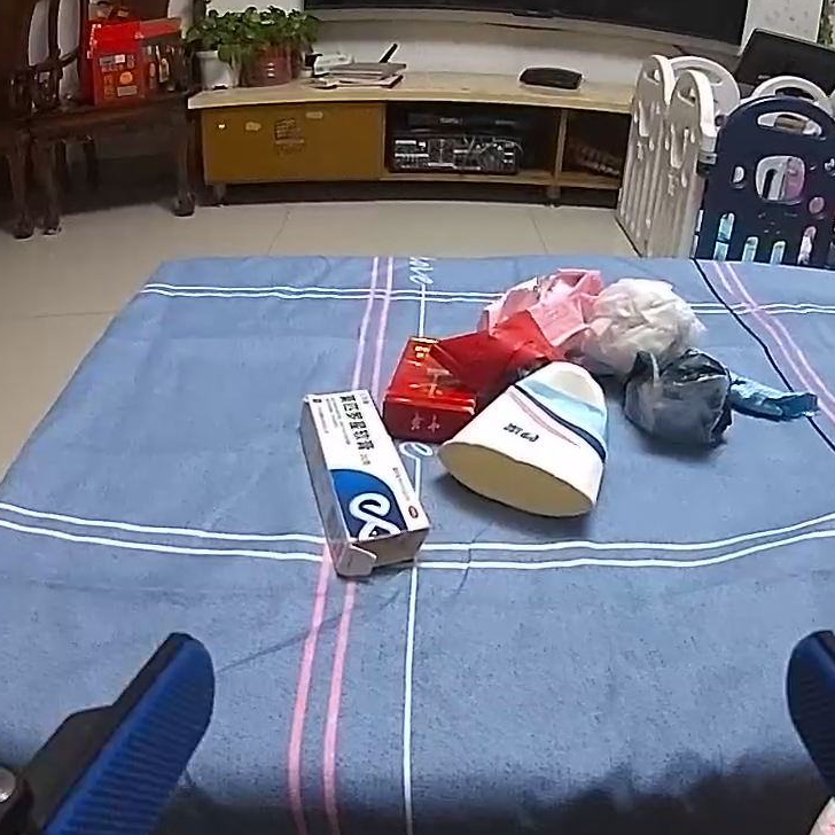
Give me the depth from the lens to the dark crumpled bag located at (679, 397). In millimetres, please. 436 millimetres.
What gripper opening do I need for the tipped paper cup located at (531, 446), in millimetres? 91 millimetres.
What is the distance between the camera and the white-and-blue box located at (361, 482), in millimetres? 371 millimetres.
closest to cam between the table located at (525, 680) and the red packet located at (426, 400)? The table.
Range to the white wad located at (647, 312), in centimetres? 48.3 centimetres.
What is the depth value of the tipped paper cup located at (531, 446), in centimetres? 38.6 centimetres.
